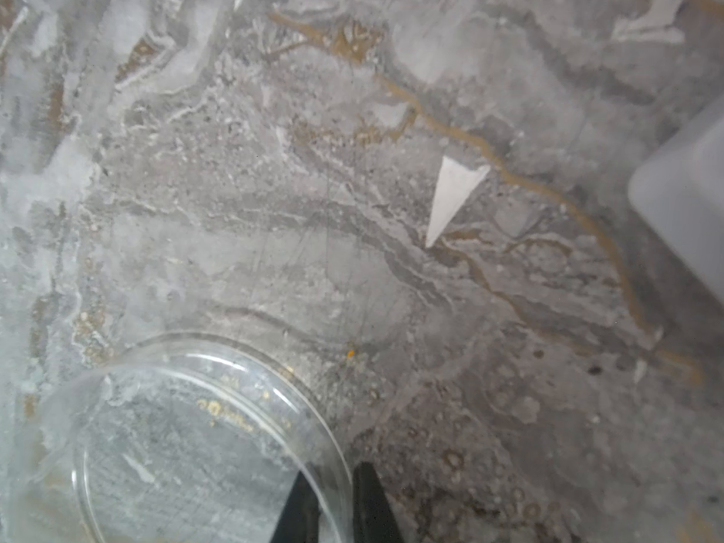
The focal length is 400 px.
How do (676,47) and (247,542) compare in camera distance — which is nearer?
(676,47)

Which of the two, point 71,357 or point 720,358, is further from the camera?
point 71,357

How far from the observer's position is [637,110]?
0.08 m

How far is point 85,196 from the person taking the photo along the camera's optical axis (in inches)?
3.98

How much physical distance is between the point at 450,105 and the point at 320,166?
0.03m

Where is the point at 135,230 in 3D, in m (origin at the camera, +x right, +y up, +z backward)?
(-0.061, 0.010, -0.101)

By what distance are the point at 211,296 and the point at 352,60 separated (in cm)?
6.4

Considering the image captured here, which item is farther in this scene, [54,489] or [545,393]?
[54,489]

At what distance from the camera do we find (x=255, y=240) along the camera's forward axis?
0.316 feet

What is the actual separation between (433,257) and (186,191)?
0.06 meters

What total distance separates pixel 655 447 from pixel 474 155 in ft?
0.23

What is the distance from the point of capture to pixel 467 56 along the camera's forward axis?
8.4 cm

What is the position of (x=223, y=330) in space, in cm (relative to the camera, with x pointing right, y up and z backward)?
(-3.7, -1.4, -10.1)

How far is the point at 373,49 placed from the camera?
8.6cm

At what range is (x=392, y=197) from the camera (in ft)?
0.30

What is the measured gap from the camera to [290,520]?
0.249ft

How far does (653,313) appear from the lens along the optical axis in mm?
87

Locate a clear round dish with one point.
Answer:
(189,465)
